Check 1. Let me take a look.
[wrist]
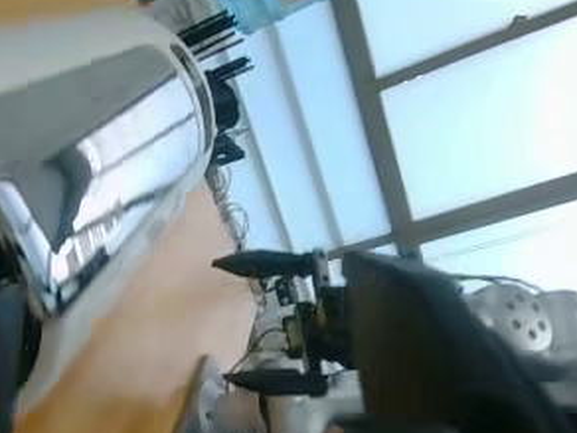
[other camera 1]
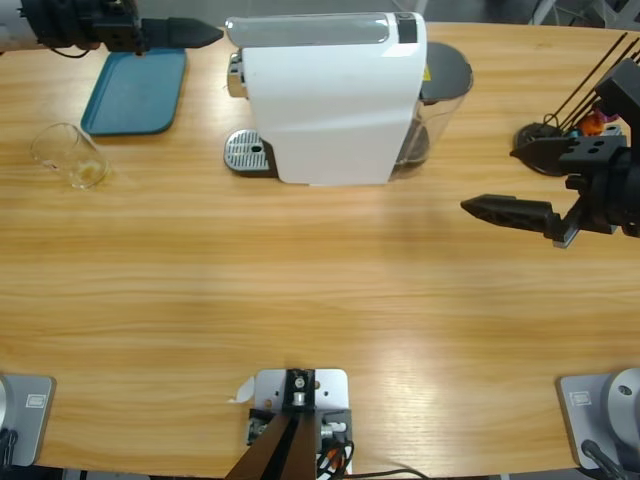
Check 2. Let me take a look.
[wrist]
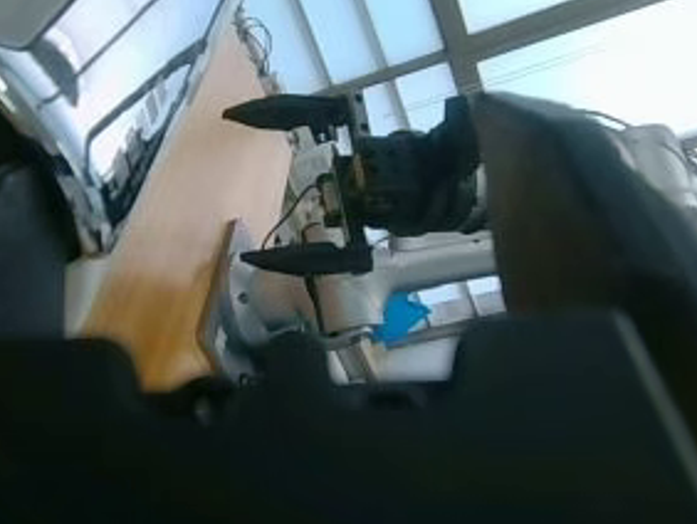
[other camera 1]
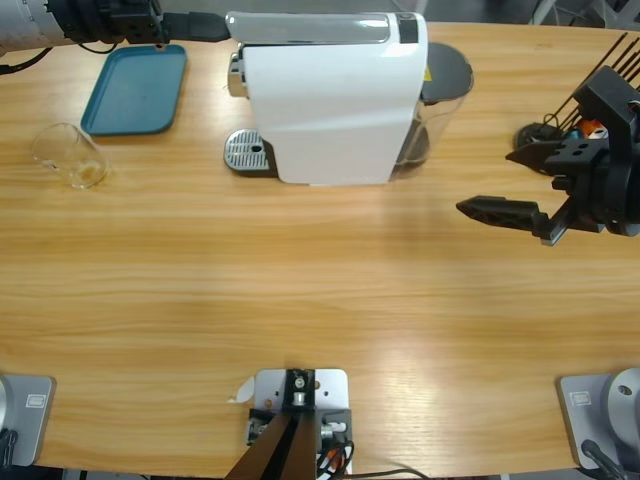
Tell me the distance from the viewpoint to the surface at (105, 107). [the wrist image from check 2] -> Around 0.13 m
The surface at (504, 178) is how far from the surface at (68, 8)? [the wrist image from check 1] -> Around 2.18 m
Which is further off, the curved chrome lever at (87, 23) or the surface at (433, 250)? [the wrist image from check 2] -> The surface at (433, 250)
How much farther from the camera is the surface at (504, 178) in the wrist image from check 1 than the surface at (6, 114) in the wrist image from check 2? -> 2.48 m
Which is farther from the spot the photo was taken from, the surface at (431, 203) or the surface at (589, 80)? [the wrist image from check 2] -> The surface at (589, 80)
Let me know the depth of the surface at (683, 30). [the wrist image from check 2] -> Around 2.55 m
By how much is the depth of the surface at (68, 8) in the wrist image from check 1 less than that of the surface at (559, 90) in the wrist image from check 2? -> 1.97 m
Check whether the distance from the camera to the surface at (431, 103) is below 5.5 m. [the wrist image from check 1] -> Yes
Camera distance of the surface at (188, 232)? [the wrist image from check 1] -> Around 0.88 m
